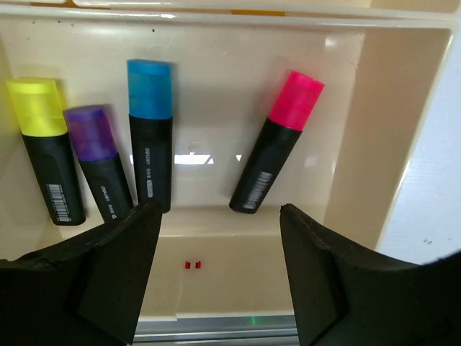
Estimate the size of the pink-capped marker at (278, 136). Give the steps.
Real span ~ 10.3 cm
Endpoints: (241, 211), (308, 77)
Apparent span = sqrt((308 - 241)**2 + (211 - 77)**2) = 150 px
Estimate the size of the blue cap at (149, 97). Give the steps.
Real span ~ 3.3 cm
Endpoints: (149, 60), (149, 119)
Apparent span = 119 - 60 = 59 px
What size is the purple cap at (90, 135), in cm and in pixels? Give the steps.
Real span ~ 3.5 cm
Endpoints: (82, 106), (98, 160)
Apparent span = sqrt((98 - 82)**2 + (160 - 106)**2) = 56 px
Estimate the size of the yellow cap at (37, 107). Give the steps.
Real span ~ 3.4 cm
Endpoints: (29, 78), (45, 136)
Apparent span = sqrt((45 - 29)**2 + (136 - 78)**2) = 60 px
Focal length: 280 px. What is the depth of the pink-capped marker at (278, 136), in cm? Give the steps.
Depth = focal length * real span / apparent span = 280 * 10.3 / 150 = 19.2 cm
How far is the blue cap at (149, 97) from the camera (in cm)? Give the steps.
Depth = focal length * real span / apparent span = 280 * 3.3 / 59 = 15.7 cm
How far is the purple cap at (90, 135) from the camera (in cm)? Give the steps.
Depth = focal length * real span / apparent span = 280 * 3.5 / 56 = 17.5 cm
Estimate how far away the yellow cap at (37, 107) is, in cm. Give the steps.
Depth = focal length * real span / apparent span = 280 * 3.4 / 60 = 15.9 cm
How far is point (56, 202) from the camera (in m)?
0.197
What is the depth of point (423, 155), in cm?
21.9
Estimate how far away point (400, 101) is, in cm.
14.3
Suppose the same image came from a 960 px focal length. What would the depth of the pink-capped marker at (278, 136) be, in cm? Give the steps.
Depth = focal length * real span / apparent span = 960 * 10.3 / 150 = 65.9 cm
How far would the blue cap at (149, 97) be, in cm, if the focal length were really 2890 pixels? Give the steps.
Depth = focal length * real span / apparent span = 2890 * 3.3 / 59 = 161.6 cm
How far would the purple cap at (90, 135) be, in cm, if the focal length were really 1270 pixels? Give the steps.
Depth = focal length * real span / apparent span = 1270 * 3.5 / 56 = 79.4 cm
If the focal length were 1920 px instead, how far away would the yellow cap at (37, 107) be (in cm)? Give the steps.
Depth = focal length * real span / apparent span = 1920 * 3.4 / 60 = 108.8 cm
